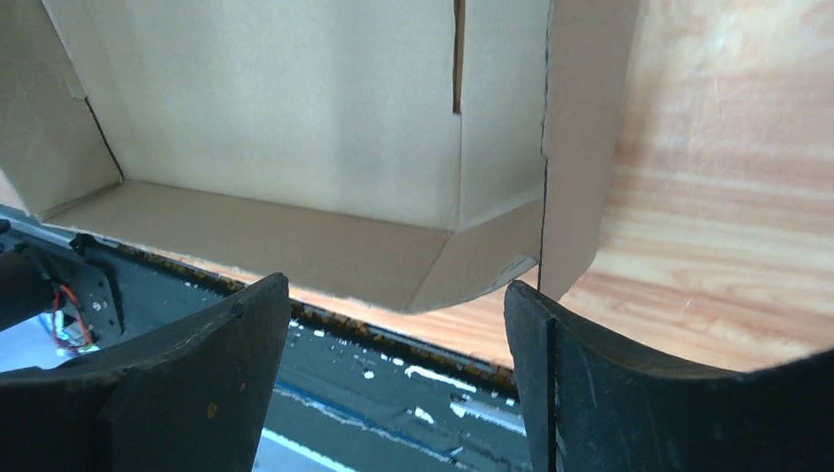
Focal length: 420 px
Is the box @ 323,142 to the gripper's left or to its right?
left

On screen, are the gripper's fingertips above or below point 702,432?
above

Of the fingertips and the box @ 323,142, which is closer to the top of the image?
the box @ 323,142

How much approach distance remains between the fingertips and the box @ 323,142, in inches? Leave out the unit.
3.9

